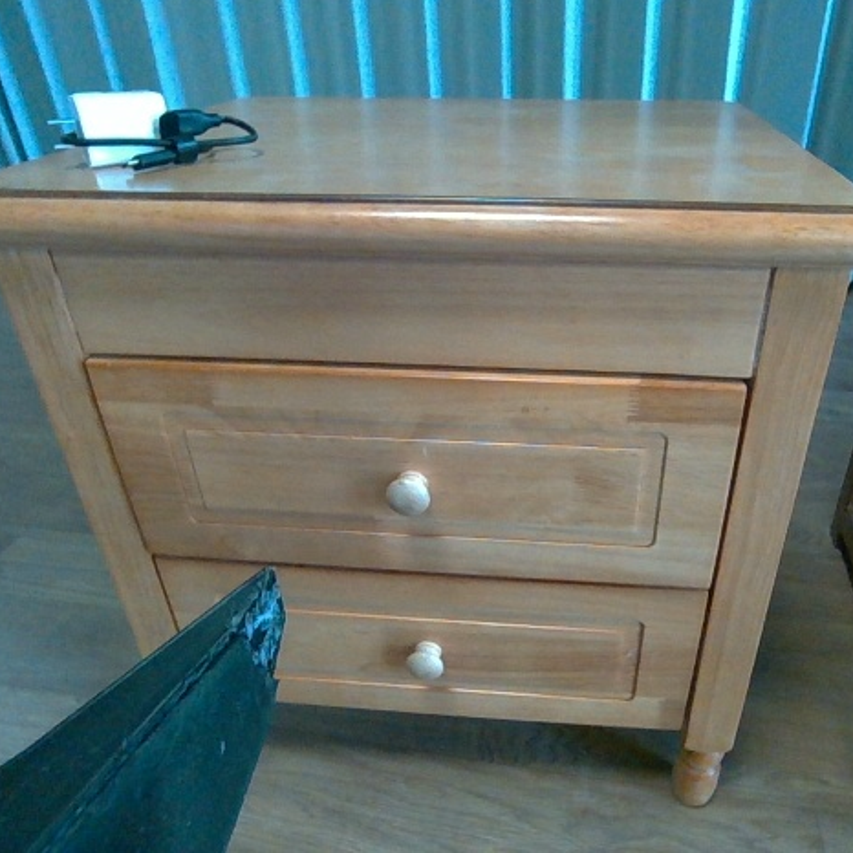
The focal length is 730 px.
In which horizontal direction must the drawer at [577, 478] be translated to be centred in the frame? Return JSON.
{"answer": "left"}
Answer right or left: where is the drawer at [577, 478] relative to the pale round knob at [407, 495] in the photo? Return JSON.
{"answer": "right"}
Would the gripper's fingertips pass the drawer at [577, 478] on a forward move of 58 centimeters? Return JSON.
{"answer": true}
